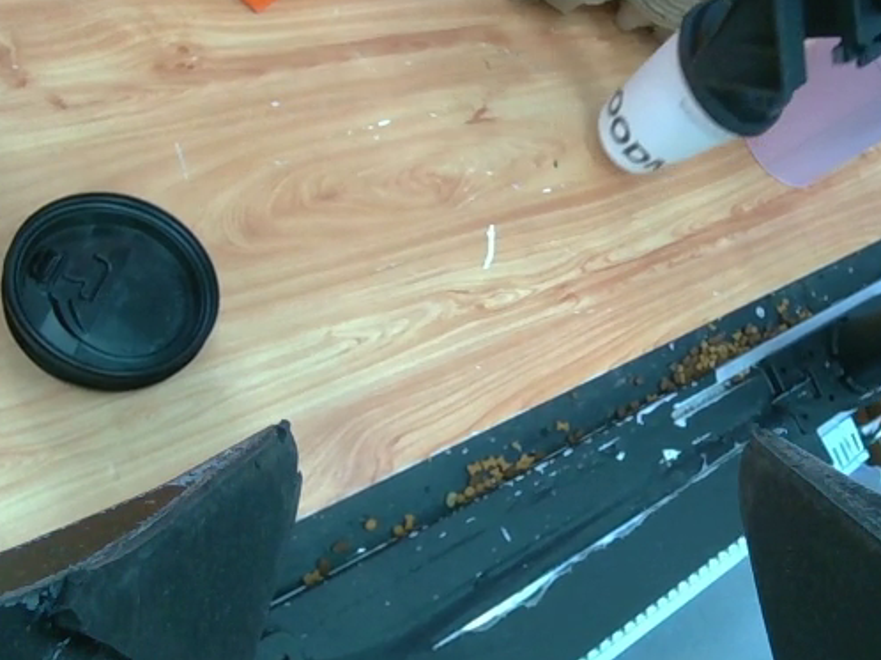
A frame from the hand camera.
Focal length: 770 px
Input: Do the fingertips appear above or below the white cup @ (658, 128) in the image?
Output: Below.
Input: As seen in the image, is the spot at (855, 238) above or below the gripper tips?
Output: Above.
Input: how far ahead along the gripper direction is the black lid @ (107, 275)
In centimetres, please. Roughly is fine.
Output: Approx. 18 cm.
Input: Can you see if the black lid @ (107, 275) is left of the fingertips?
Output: Yes.
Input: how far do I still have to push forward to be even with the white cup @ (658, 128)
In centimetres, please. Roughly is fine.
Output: Approx. 36 cm.
